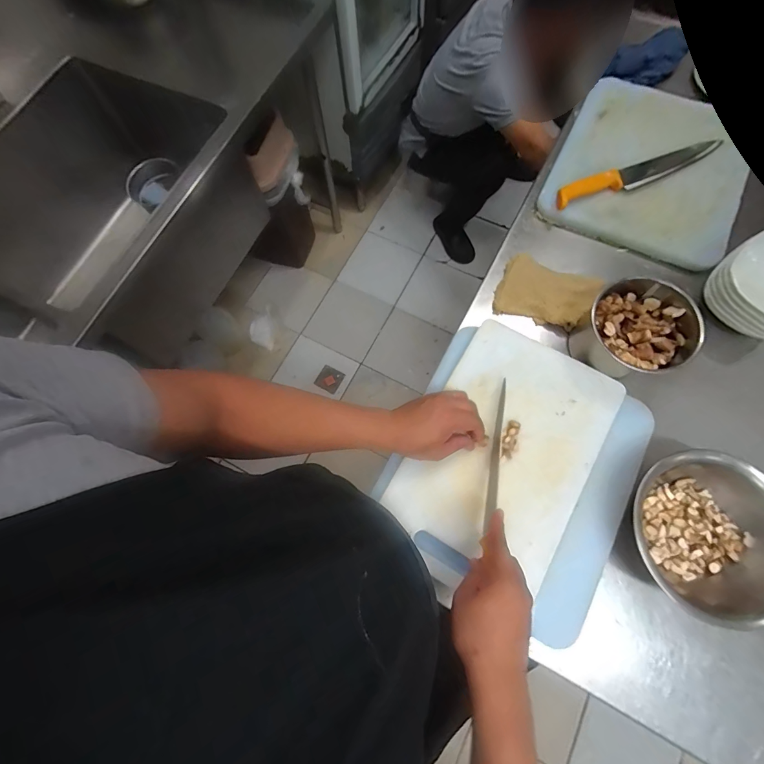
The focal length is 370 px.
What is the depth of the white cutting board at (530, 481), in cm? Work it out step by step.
Edges: (560, 351), (460, 552)
True size across the line of sight: about 34.6 cm
Size in the image = sqrt((560 - 460)^2 + (552 - 351)^2) = 225 px
Distance = focal length * true size / size in the image = 370 * 34.6 / 225 = 56.9 cm
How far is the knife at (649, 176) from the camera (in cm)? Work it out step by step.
Edges: (556, 197), (717, 148)
True size across the line of sight: about 32.2 cm
Size in the image = sqrt((717 - 556)^2 + (197 - 148)^2) = 168 px
Distance = focal length * true size / size in the image = 370 * 32.2 / 168 = 70.9 cm
